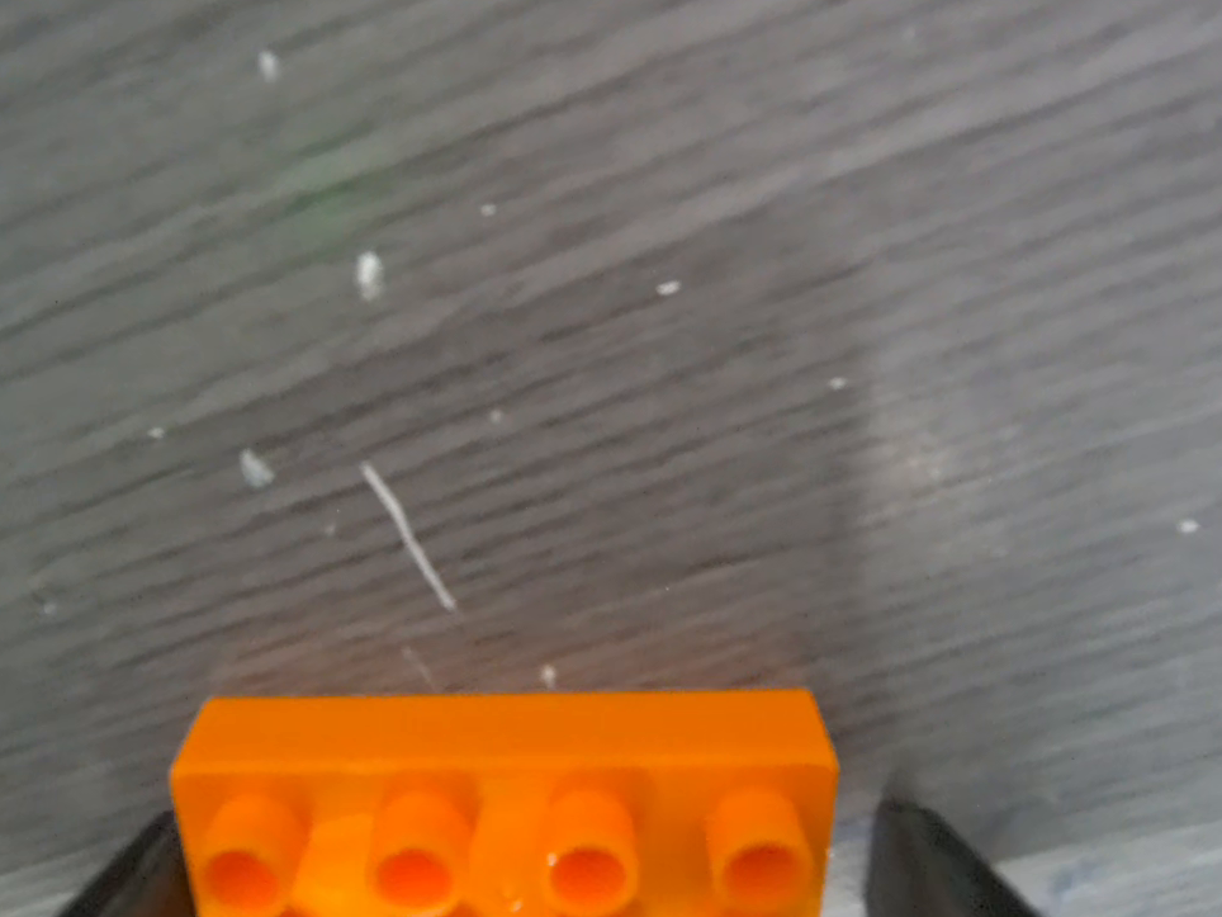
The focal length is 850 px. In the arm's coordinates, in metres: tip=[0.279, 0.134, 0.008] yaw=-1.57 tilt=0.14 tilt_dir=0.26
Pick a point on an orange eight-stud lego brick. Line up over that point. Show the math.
Orange eight-stud lego brick: pixel (506, 860)
Where the gripper would land: (577, 847)
Error right in the picture: about -0.007 m
Error up in the picture: about 0.010 m
Picture right, in the arm's axes = (cos(yaw), sin(yaw)) = (cos(-1.57), sin(-1.57)) = (0.001, -1.000)
Picture up, in the arm's axes = (-sin(yaw), cos(yaw)) = (1.000, 0.001)
Move = error right * picture right + error up * picture up = -0.007 * (0.001, -1.000) + 0.010 * (1.000, 0.001) = (0.010, 0.007) m
Goal = tip + move = (0.279, 0.134) + (0.010, 0.007) = (0.289, 0.141) m
Distance to move = sqrt(0.010^2 + 0.007^2) = 0.012 m
Lined up to begin with (within 0.02 m)? 0.012 < 0.02, so yes
